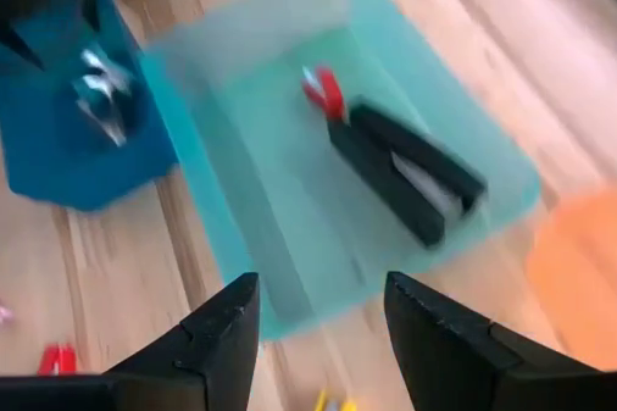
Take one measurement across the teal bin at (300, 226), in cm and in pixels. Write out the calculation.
Real span ≈ 23.7 cm
Opposite edges: (195, 200), (455, 80)
Span in the image = sqrt((455 - 195)^2 + (200 - 80)^2) = 286 px
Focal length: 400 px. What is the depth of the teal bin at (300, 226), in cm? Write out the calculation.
Depth = focal length * real span / span in the image = 400 * 23.7 / 286 = 33.1 cm
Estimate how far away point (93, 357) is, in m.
0.311
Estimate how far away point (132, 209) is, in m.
0.350
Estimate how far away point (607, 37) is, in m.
0.306
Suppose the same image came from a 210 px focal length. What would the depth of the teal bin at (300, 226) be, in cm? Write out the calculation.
Depth = focal length * real span / span in the image = 210 * 23.7 / 286 = 17.4 cm
